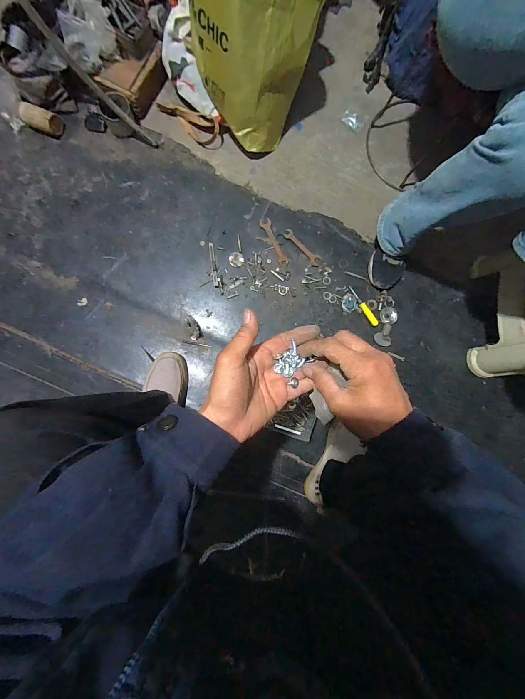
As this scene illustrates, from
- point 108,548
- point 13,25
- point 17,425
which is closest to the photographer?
point 108,548

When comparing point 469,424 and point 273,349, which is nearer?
point 273,349

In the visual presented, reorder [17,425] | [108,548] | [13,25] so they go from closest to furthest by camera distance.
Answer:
[108,548]
[17,425]
[13,25]

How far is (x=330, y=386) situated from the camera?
285 mm

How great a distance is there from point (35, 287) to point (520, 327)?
1132mm

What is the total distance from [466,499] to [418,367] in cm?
44.7

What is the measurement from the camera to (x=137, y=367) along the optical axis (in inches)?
25.90

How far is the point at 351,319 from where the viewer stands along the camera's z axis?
2.382 ft

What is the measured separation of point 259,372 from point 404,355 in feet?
1.899

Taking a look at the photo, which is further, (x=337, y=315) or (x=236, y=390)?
(x=337, y=315)

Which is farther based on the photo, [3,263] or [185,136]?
[185,136]

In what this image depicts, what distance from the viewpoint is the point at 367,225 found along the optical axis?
75.2 cm

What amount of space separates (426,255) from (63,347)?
36.77 inches

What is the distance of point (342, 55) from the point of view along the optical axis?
2.464 ft

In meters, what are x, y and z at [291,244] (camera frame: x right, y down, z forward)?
(0.076, -0.277, 0.716)

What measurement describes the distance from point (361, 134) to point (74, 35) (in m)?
0.696

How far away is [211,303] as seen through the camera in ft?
2.255

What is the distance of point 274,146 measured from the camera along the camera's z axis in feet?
2.371

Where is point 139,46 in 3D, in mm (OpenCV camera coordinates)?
(-277, -687, 616)

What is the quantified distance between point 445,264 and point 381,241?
20.2 cm

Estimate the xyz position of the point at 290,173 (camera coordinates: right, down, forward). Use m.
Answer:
(0.075, -0.476, 0.734)

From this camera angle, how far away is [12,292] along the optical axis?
2.108ft

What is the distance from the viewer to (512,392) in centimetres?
73.5
